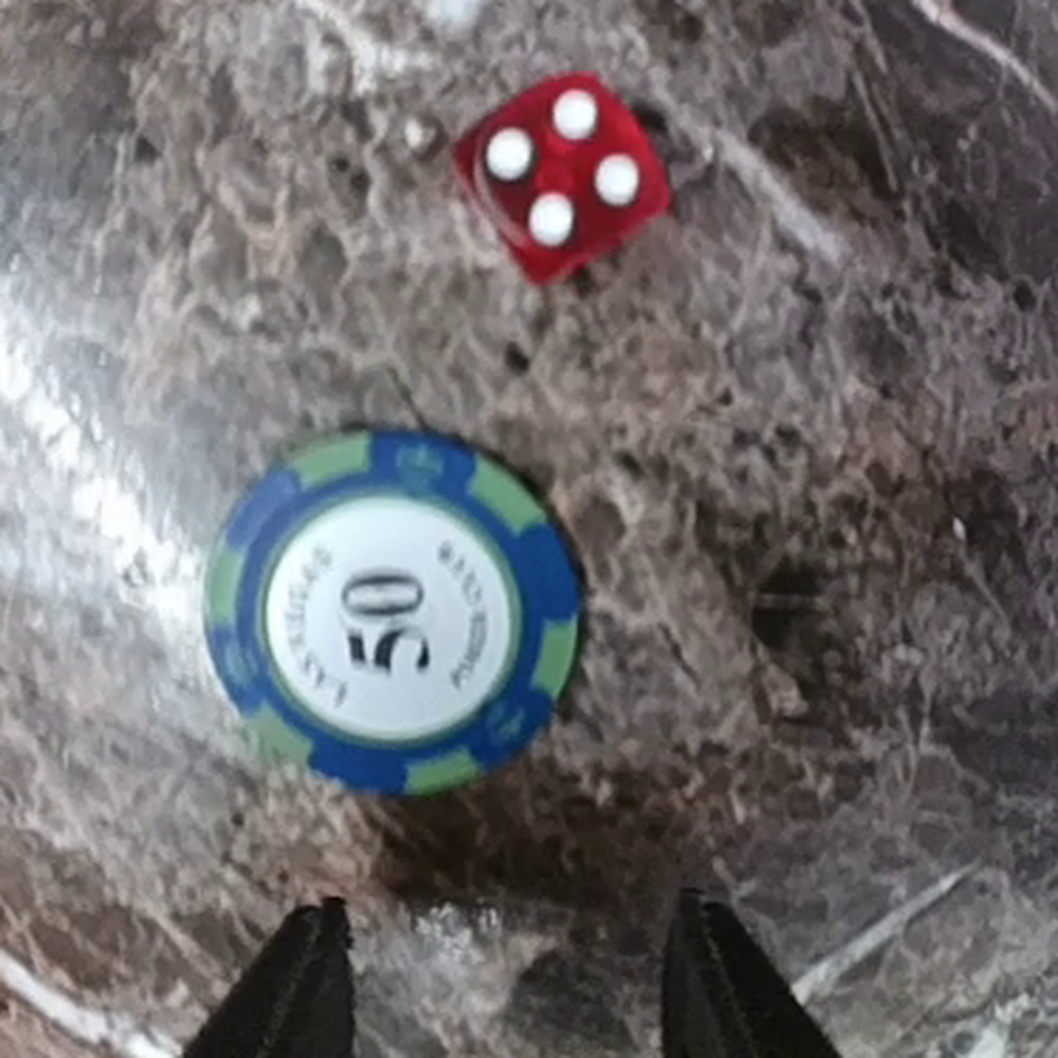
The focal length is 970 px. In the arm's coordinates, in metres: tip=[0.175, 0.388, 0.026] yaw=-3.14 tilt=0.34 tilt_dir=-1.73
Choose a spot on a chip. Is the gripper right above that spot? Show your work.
Chip: at (391, 581)
Spot straight below the gripper: (502, 883)
Offset right in the image ~ -0.012 m
Offset up in the image ~ 0.038 m
Image right, in the arm's axes = (cos(yaw), sin(yaw)) = (cos(-3.14), sin(-3.14)) = (-1.000, -0.002)
Image up, in the arm's axes = (-sin(yaw), cos(yaw)) = (0.002, -1.000)
Move = offset right * image right + offset up * image up = -0.012 * (-1.000, -0.002) + 0.038 * (0.002, -1.000) = (0.012, -0.038) m
New position = tip + move = (0.175, 0.388) + (0.012, -0.038) = (0.187, 0.350) m
Length of the move = sqrt(0.012**2 + (-0.038)**2) = 0.040 m
Lined up (within 0.02 m)? 0.040 >= 0.02, so no
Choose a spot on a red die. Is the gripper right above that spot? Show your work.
Red die: at (561, 165)
Spot straight below the gripper: (502, 883)
Offset right in the image ~ 0.004 m
Offset up in the image ~ 0.079 m
Image right, in the arm's axes = (cos(yaw), sin(yaw)) = (cos(-3.14), sin(-3.14)) = (-1.000, -0.002)
Image up, in the arm's axes = (-sin(yaw), cos(yaw)) = (0.002, -1.000)
Move = offset right * image right + offset up * image up = 0.004 * (-1.000, -0.002) + 0.079 * (0.002, -1.000) = (-0.004, -0.079) m
New position = tip + move = (0.175, 0.388) + (-0.004, -0.079) = (0.171, 0.309) m
Length of the move = sqrt((-0.004)**2 + (-0.079)**2) = 0.079 m
Lined up (within 0.02 m)? 0.079 >= 0.02, so no
